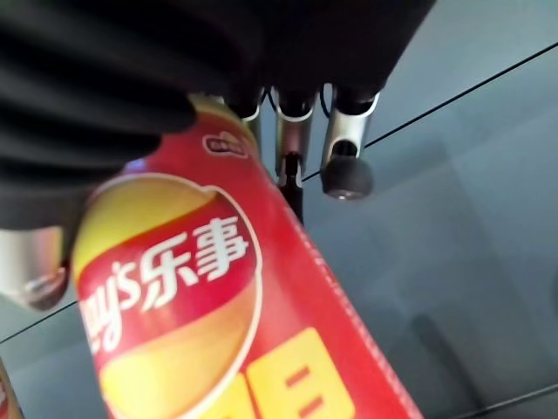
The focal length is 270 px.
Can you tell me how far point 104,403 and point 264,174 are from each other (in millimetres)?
365

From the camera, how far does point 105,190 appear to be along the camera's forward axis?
0.066m

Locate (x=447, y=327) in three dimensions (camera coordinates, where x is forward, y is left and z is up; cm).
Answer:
(22.2, -14.6, -8.4)

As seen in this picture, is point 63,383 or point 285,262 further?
point 63,383

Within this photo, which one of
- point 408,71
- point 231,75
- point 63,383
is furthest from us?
point 63,383

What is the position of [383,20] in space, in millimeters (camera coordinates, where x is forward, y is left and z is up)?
(62, -26, 45)

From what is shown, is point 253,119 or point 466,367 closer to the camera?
point 253,119

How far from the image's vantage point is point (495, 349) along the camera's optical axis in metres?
0.211

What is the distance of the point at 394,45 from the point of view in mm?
70

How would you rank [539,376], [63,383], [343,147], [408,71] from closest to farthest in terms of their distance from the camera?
1. [343,147]
2. [539,376]
3. [408,71]
4. [63,383]

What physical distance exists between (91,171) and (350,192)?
0.090 metres

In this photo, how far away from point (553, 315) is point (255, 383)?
0.870 feet

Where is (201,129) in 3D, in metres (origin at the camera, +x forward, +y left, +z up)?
(0.073, 0.017, 0.025)

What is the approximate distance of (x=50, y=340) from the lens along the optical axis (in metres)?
0.344

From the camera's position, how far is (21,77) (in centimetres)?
4.1

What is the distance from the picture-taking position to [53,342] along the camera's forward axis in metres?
0.342

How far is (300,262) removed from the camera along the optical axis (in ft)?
0.210

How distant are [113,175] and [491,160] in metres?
0.275

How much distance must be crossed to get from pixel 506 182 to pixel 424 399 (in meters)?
0.185

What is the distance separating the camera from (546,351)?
20.1cm

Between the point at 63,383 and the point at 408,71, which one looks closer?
the point at 408,71

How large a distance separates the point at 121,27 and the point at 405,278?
0.821 ft

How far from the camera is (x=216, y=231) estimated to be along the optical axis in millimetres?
61
